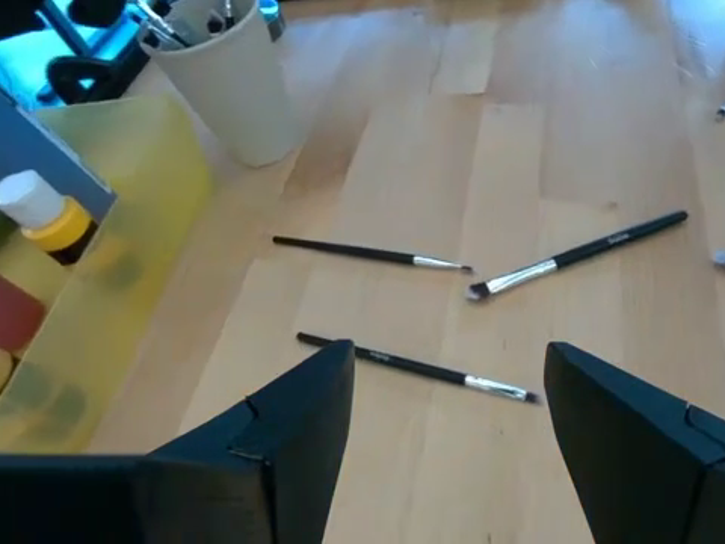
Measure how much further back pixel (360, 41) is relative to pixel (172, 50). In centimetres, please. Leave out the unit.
16.3
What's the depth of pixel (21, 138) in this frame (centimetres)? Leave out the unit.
31.5
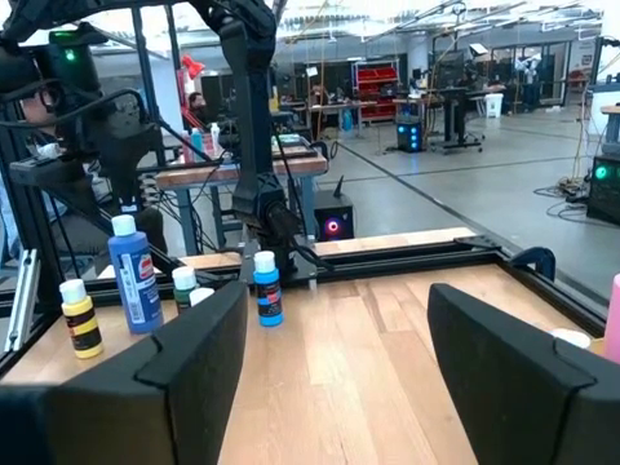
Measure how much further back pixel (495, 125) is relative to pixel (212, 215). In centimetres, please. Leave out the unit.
290.5
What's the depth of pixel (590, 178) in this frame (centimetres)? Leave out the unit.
334.8
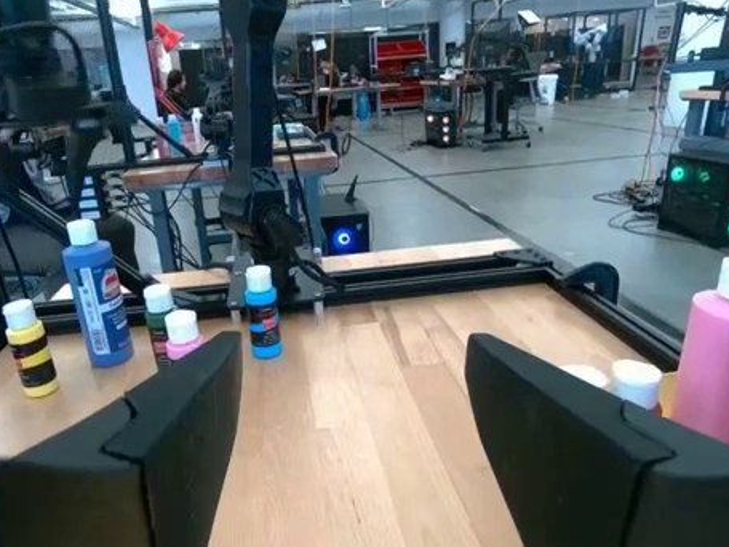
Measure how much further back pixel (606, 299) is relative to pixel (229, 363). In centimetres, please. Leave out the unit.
55.4
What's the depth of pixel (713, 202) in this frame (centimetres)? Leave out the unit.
319.7
